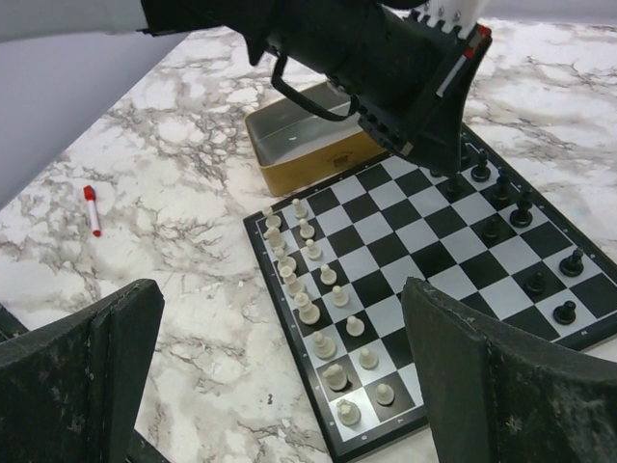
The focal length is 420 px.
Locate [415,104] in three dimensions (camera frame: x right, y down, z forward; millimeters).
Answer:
(72, -86, 285)

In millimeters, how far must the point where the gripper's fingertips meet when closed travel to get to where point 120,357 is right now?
57

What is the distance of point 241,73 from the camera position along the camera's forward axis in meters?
0.72

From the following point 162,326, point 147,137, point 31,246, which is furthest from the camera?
point 147,137

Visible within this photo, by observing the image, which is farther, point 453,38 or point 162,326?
point 162,326

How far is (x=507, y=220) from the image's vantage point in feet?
1.33

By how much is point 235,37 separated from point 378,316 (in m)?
0.65

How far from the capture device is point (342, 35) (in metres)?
0.26

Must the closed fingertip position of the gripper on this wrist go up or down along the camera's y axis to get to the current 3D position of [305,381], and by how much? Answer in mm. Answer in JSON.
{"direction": "down", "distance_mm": 112}

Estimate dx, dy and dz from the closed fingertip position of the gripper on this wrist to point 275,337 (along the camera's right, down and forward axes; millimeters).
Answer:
(-23, 85, 266)

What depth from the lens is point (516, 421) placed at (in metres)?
0.07

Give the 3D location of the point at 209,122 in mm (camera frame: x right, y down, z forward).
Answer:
(-157, -173, 658)

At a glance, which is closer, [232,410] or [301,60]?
[301,60]

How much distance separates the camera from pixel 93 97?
0.79 m

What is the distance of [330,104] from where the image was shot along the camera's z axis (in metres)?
0.58

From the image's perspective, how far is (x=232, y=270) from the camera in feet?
1.56

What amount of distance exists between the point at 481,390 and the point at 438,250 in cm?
33.2

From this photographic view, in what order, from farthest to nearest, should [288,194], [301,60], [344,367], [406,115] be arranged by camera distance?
[288,194], [344,367], [406,115], [301,60]

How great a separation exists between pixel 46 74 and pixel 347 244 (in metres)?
0.64

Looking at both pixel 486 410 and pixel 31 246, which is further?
pixel 31 246

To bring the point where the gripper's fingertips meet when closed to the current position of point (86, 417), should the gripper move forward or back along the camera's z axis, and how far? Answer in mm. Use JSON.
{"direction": "back", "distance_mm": 55}

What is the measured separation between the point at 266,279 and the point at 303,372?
10.9cm

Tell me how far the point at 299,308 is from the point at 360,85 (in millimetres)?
193

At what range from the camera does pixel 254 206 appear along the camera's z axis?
1.724ft

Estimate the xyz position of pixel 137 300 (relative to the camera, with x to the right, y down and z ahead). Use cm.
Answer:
(-5.2, 2.1, 12.5)

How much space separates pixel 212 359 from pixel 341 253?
0.17m

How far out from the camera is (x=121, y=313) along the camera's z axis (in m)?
0.11
